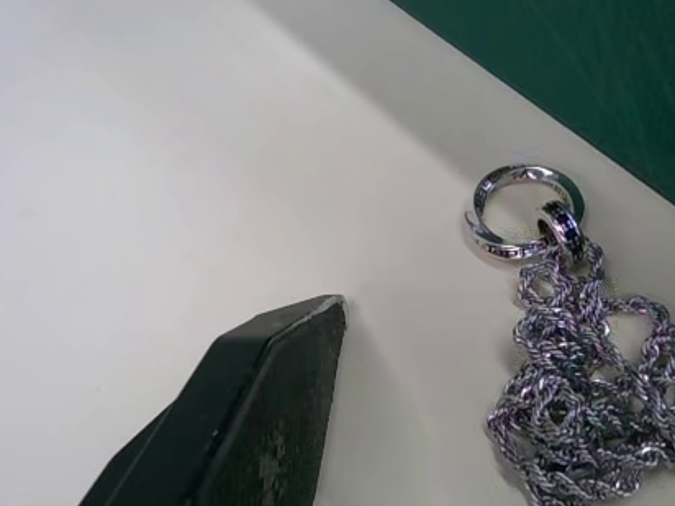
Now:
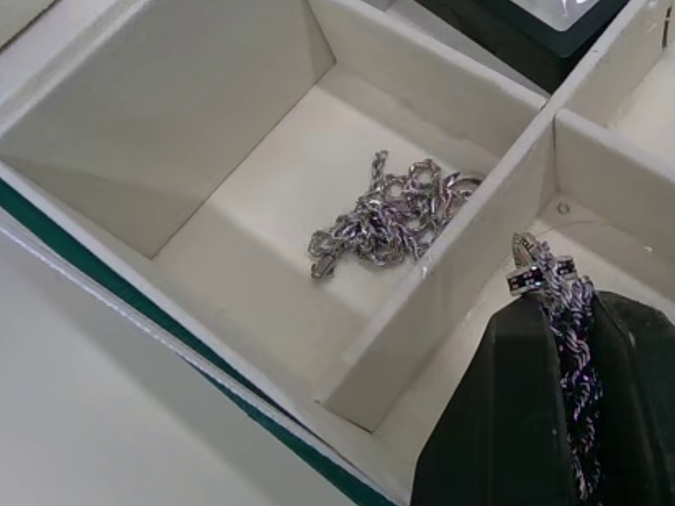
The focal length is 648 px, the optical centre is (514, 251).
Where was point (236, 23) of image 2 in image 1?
out of view
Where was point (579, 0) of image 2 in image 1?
out of view
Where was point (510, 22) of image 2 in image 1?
out of view
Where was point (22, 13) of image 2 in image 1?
out of view
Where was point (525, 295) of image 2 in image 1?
on the gripper
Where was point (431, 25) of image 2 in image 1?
out of view
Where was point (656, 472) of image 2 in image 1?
on the gripper
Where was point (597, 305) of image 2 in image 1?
on the gripper
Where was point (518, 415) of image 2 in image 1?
on the gripper
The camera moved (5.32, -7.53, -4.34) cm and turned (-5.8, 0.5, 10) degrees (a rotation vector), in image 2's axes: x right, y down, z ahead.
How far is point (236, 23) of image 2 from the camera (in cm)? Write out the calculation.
Match in image 1: out of view, so can't triangulate
Depth by eye ≈ 16.0 cm
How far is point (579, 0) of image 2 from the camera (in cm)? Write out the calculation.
Match in image 1: out of view, so can't triangulate
Depth by eye ≈ 19.5 cm
